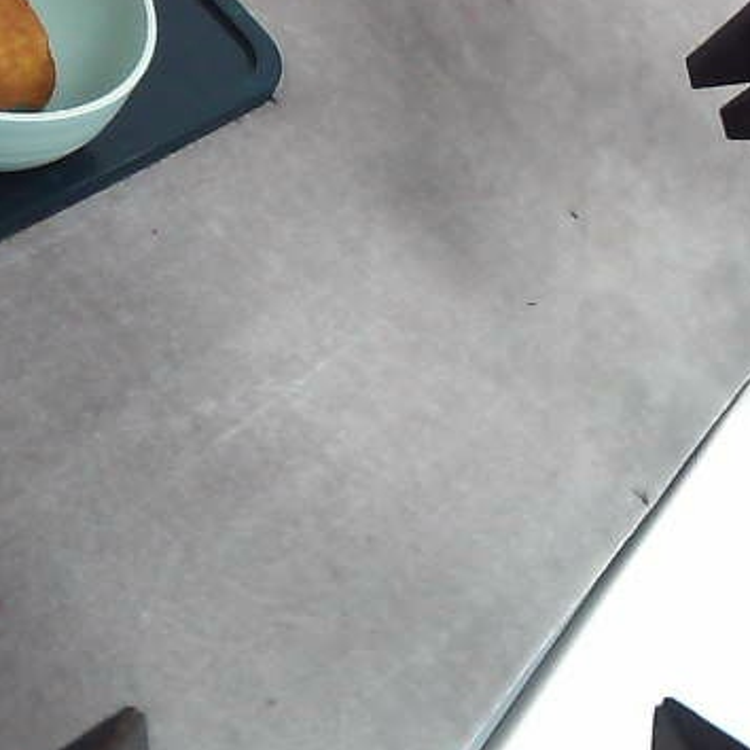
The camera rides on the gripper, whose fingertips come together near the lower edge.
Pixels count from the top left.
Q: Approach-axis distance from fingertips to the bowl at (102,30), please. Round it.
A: Around 30 cm
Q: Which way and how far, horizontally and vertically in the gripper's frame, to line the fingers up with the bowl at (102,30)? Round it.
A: 12 cm left and 11 cm up
